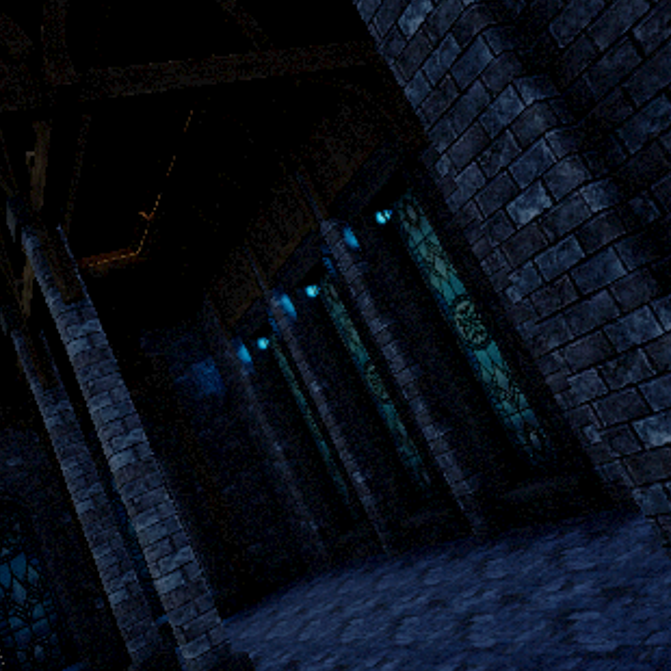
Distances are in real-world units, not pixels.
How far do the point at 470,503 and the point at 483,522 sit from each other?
1.11 ft

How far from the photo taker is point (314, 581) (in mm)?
15312

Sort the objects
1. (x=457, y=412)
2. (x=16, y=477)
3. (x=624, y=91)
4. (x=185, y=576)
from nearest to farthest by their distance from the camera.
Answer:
(x=624, y=91) → (x=185, y=576) → (x=457, y=412) → (x=16, y=477)

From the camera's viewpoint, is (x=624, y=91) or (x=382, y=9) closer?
(x=624, y=91)

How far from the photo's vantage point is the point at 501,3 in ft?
13.8

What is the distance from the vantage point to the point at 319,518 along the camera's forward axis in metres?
16.2

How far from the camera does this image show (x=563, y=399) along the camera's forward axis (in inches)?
347

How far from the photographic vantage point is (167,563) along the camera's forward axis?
8.76 meters

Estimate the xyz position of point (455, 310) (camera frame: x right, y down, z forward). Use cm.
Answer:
(183, -42, 1067)

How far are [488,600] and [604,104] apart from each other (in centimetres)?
581

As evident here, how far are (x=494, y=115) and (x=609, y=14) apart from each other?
819mm

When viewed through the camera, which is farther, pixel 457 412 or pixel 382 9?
pixel 457 412

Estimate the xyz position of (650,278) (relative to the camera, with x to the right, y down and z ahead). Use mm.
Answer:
(1724, -329, 3828)

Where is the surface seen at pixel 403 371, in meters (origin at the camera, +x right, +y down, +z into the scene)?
(1.10, 0.54, 11.39)

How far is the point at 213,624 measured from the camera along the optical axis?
8746 millimetres

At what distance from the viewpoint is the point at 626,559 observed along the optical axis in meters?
7.01

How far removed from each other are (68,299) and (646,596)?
7421 mm

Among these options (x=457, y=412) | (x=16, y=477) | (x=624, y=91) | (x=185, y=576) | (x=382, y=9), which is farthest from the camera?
(x=16, y=477)

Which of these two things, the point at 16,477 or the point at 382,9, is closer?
the point at 382,9

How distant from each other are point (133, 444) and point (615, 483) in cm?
605

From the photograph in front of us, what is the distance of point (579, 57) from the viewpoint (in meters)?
3.93

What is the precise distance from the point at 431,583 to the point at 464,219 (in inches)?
199

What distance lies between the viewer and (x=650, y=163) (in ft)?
12.5
